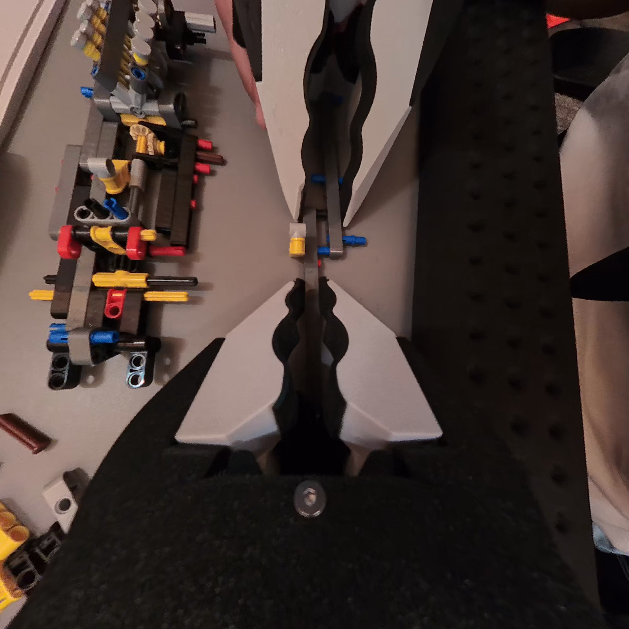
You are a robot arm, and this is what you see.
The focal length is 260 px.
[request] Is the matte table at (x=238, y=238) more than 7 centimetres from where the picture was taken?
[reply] yes
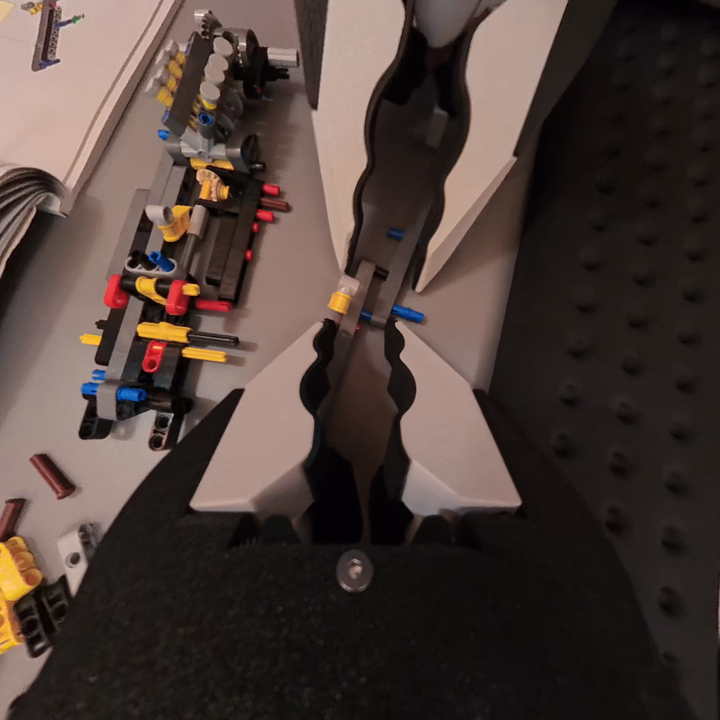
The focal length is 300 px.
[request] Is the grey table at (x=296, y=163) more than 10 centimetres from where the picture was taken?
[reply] yes
